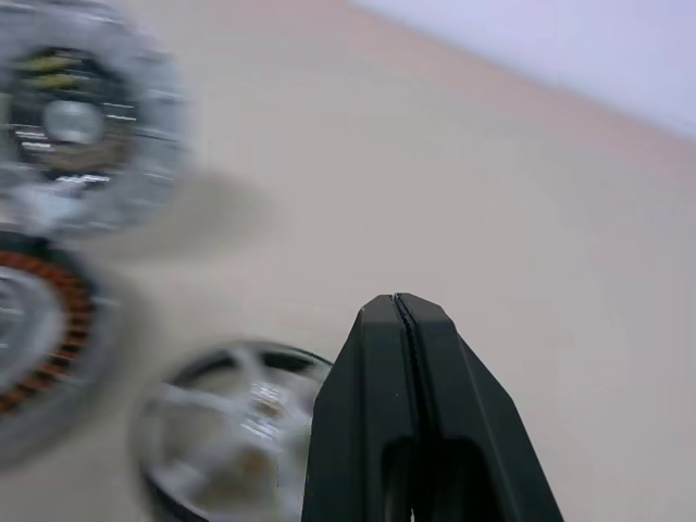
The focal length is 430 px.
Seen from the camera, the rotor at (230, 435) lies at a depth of 14.6 centimetres.
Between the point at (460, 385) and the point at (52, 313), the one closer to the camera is the point at (460, 385).
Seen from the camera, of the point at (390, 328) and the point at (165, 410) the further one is the point at (165, 410).
